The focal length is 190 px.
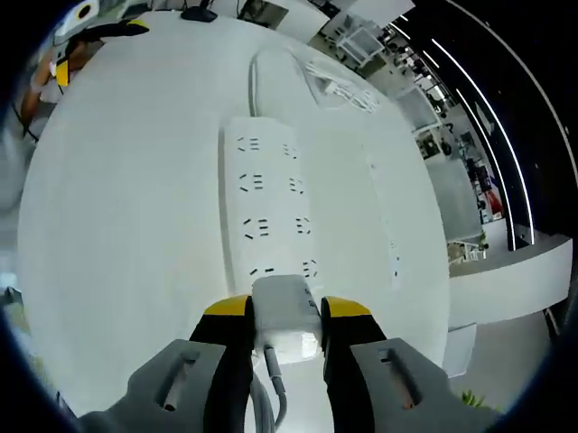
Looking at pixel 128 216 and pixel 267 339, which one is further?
pixel 128 216

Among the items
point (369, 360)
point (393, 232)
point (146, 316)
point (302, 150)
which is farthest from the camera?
point (393, 232)

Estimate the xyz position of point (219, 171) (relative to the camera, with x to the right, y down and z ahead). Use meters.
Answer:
(-0.076, -0.048, 0.198)

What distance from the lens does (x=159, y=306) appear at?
13.2 cm

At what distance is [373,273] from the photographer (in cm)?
29.2

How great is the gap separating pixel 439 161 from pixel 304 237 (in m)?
1.159

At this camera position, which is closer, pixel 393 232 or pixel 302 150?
pixel 302 150

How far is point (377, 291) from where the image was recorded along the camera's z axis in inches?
11.38

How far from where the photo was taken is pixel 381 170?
0.400 metres

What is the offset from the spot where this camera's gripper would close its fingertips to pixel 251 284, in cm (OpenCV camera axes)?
(-4.3, 0.5, 3.1)

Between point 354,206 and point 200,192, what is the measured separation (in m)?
0.234

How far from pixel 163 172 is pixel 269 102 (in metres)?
0.199

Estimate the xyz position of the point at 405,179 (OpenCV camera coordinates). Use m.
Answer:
(0.341, -0.104, 0.477)

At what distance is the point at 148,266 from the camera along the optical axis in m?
0.137

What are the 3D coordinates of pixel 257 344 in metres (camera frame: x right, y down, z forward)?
(-0.015, 0.065, 0.080)

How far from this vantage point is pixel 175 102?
0.185 meters

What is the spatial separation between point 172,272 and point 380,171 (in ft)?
1.415

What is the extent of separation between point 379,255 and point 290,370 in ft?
0.794

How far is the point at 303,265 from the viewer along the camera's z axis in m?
0.183

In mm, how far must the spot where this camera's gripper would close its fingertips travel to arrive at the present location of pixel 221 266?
90

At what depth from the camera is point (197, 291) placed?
0.512 ft

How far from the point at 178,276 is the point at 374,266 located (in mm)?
292

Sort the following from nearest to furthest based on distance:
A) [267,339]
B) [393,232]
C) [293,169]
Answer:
[267,339] → [293,169] → [393,232]

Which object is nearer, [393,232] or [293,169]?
[293,169]

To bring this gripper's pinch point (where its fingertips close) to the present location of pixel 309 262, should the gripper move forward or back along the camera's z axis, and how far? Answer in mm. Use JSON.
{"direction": "forward", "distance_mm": 61}

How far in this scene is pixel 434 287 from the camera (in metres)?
0.467

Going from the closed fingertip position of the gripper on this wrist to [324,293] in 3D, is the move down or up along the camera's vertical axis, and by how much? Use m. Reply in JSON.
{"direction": "down", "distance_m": 0.045}
